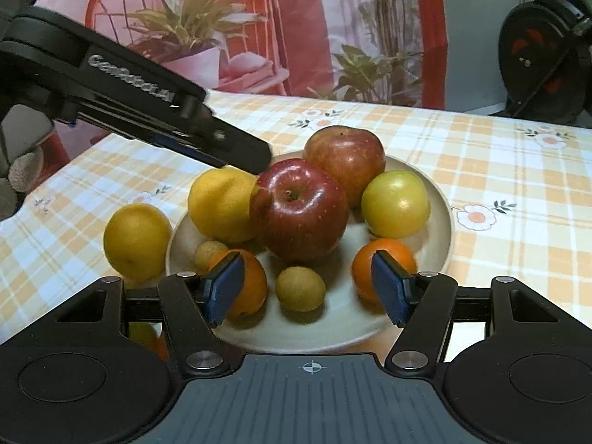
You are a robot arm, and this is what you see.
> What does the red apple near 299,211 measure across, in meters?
It measures about 0.063 meters.
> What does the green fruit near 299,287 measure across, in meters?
It measures about 0.029 meters.
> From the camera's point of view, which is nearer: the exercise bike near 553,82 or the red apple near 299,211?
The red apple, I think.
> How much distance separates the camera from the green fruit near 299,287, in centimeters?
18.9 centimeters or so.
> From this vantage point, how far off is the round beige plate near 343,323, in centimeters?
Its depth is about 18.7 centimeters.
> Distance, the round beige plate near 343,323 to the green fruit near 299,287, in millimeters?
It comes to 34 millimeters.
